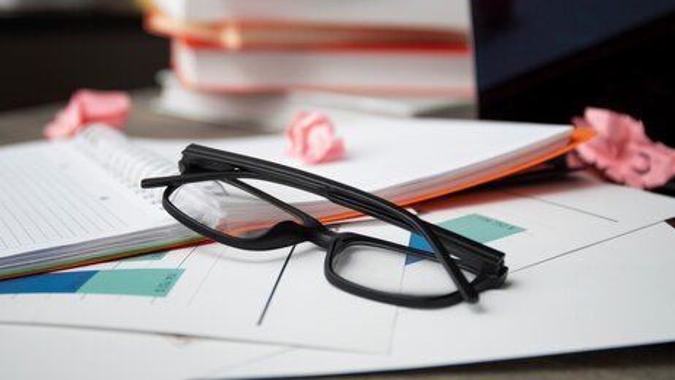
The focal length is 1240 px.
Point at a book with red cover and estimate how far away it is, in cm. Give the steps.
Position in the image: (328, 67)
Edges: (173, 65), (471, 70)
Size in the image = sqrt((471 - 173)^2 + (70 - 65)^2) = 298 px
Actual size ≈ 18.3 cm
Distance = focal length * actual size / size in the image = 1240 * 18.3 / 298 = 76.1 cm
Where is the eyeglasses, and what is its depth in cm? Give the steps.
Position in the image: (351, 256)
Edges: (143, 180), (497, 285)
Size in the image = sqrt((497 - 143)^2 + (285 - 180)^2) = 369 px
Actual size ≈ 14.1 cm
Distance = focal length * actual size / size in the image = 1240 * 14.1 / 369 = 47.4 cm
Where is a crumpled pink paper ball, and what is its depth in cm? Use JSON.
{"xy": [627, 151], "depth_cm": 56.7}
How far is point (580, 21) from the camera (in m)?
0.605
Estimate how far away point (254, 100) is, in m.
0.784
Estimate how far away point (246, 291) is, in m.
0.447
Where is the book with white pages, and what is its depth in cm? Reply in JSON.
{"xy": [311, 2], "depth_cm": 74.8}
